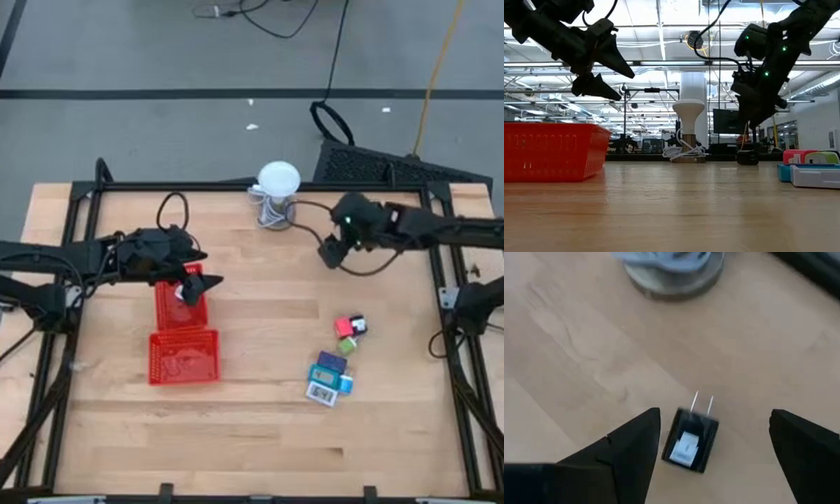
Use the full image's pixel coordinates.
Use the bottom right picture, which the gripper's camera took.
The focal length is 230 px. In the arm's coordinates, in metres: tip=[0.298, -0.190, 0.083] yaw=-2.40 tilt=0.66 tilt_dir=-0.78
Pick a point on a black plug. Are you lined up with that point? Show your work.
Black plug: at (691, 441)
Where the gripper would land if it went straight down: (711, 425)
Error right in the image ≈ -0.014 m
Error up in the image ≈ -0.011 m
Image right, in the arm's axes = (cos(yaw), sin(yaw)) = (cos(-2.40), sin(-2.40)) = (-0.737, -0.675)
Image up, in the arm's axes = (-sin(yaw), cos(yaw)) = (0.675, -0.737)
Move = error right × image right + error up × image up = -0.014 × (-0.737, -0.675) + (-0.011) × (0.675, -0.737) = (0.003, 0.018) m
Goal = tip + move = (0.298, -0.190) + (0.003, 0.018) = (0.301, -0.172) m
Distance to move = √(0.003² + 0.018²) = 0.018 m
Lined up (within 0.02 m)? 0.018 < 0.02, so yes
